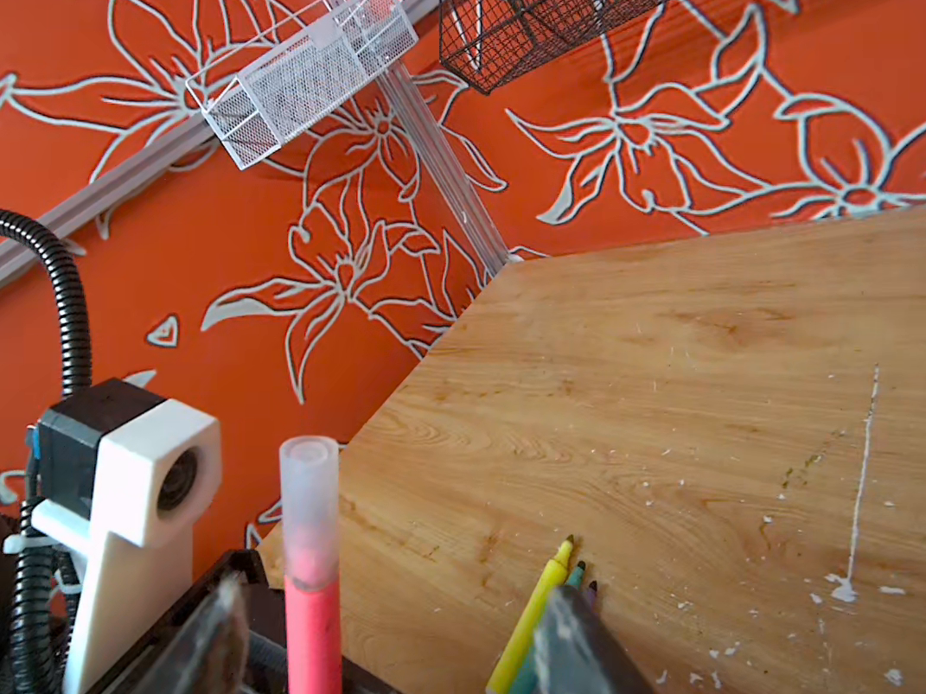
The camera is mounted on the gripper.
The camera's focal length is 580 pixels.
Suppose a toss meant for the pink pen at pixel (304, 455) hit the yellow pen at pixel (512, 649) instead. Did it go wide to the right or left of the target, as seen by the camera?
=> right
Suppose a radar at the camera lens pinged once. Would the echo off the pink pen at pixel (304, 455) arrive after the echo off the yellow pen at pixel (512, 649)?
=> no
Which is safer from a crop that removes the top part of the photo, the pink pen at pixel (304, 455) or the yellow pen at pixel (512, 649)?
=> the yellow pen
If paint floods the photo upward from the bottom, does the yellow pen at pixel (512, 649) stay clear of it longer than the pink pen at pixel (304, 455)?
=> no
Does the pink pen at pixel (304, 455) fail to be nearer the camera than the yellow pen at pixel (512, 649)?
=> no
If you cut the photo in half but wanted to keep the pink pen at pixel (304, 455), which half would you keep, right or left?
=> left
